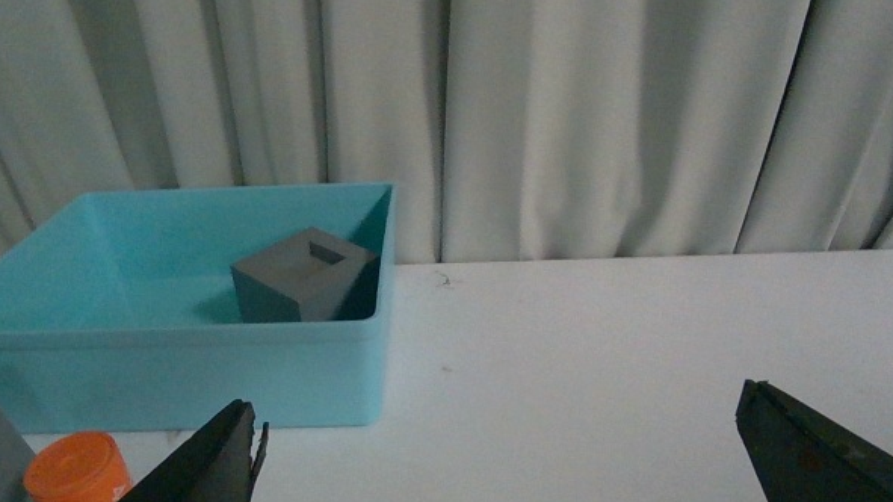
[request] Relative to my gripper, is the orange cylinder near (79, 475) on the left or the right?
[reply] My answer: left.
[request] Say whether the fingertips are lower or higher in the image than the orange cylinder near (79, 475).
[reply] In the image, the fingertips appear higher than the orange cylinder near (79, 475).
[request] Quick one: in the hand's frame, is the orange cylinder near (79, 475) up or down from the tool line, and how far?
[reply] Shift 0.182 m down to line up.
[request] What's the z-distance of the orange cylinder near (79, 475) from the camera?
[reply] Maybe 0.315 m.
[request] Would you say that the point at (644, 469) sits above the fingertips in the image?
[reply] No.
